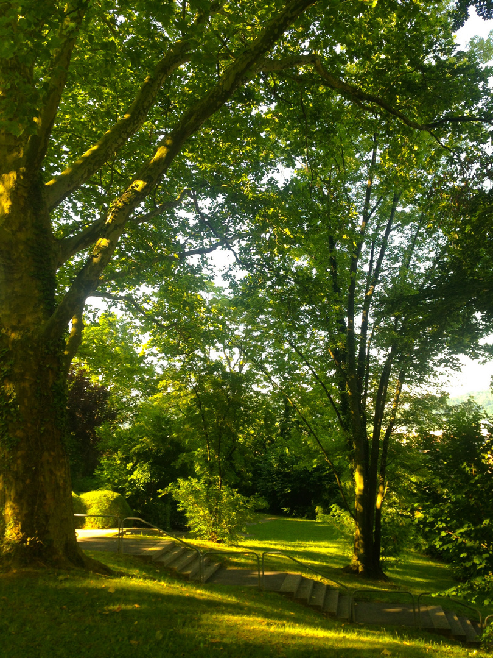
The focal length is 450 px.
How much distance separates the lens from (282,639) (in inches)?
227

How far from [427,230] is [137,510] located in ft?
55.9

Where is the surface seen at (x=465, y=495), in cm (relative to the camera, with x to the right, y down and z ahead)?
(403, 306, 820)

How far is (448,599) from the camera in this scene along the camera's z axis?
13.3 meters

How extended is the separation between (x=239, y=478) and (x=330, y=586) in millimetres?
4835

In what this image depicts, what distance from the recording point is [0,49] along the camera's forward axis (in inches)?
209

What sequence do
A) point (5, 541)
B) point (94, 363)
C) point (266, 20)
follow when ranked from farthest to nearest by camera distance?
point (94, 363) → point (266, 20) → point (5, 541)

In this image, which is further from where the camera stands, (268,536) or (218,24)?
(268,536)

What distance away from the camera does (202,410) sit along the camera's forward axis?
15062mm

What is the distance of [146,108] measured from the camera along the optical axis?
7855mm

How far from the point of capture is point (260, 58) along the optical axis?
712cm

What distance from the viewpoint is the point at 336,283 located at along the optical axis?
50.8 ft

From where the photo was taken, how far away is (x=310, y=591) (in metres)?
10.9

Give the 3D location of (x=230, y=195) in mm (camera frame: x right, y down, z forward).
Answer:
(-451, -3735, 12492)

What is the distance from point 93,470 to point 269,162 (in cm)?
2206

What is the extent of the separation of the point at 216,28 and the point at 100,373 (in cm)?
1612

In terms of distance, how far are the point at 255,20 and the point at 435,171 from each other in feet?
20.2

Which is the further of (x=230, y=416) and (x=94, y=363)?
(x=94, y=363)

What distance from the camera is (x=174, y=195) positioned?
42.8ft

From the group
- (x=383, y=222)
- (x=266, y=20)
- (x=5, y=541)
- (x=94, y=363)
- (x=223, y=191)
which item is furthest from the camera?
(x=94, y=363)

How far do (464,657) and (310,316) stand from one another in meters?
9.07

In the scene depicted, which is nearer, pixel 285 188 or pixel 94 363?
pixel 285 188

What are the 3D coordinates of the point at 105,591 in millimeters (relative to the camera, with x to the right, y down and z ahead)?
(-1950, 3626, 6184)
